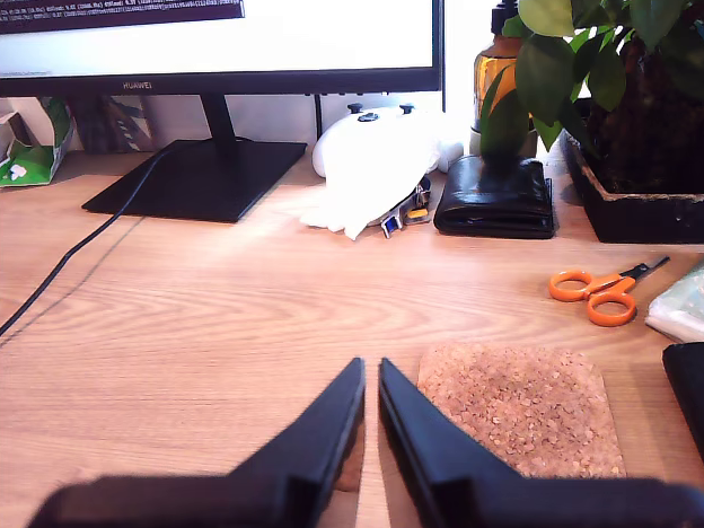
Prompt: Estimate how far point x=194, y=240 lies from the cork mat at x=516, y=408 in the physical scene. Use inches. No need to be exact. Answer in JSON.
Response: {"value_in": 13}

Prompt: Point x=677, y=188 from point x=698, y=12, distance, in inches? No need to be exact. Answer in JSON.
Response: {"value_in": 6}

Prompt: Give me the range from the camera to the cork mat at x=516, y=408. Use inches. No need to be exact. Answer in JSON.
Response: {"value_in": 11}

Prompt: please estimate depth for point x=249, y=86
Use inches. No need to be exact. Answer in JSON.
Response: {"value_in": 17}

Prompt: Length of the straight line joining point x=506, y=392 and point x=282, y=54, in inches? No need to be exact. Answer in JSON.
Response: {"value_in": 12}

Prompt: I'd like the distance from the camera to point x=677, y=188. Use inches. No need to be exact. Answer in JSON.
Response: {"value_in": 16}

Prompt: How much further away from here is point x=698, y=12 than point x=399, y=481, in inches? No need to be exact. Answer in JSON.
Response: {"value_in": 9}

Prompt: Which lies at a shorter distance from the camera: point x=506, y=392 or point x=282, y=54? Answer in JSON.
Response: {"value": "point x=506, y=392"}

